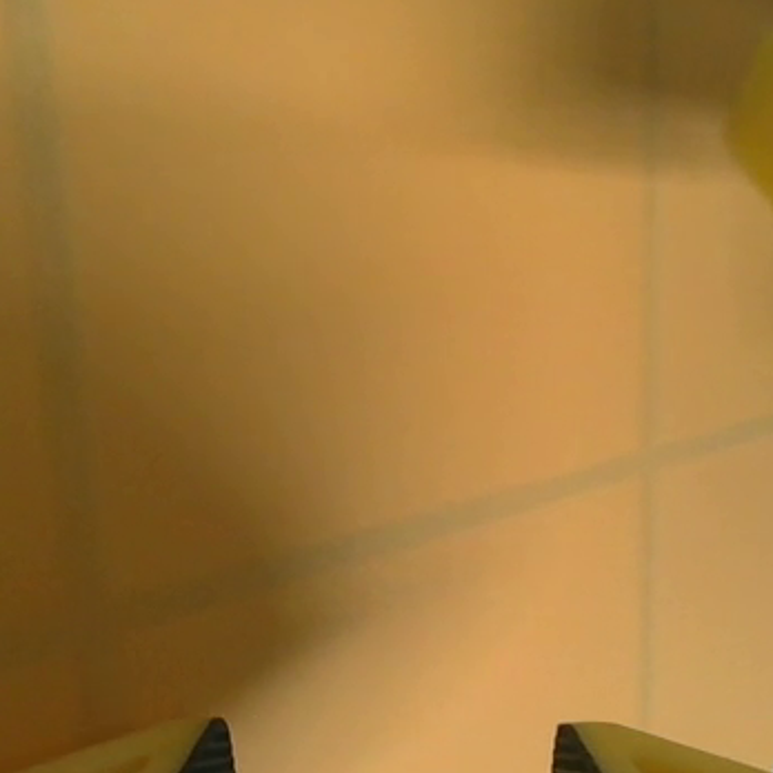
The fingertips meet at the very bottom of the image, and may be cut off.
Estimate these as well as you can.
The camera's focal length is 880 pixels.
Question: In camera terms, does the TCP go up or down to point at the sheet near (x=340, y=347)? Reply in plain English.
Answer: Looks like up.

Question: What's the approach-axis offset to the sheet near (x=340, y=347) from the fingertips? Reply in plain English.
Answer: 1.2 inches from the fingertips.

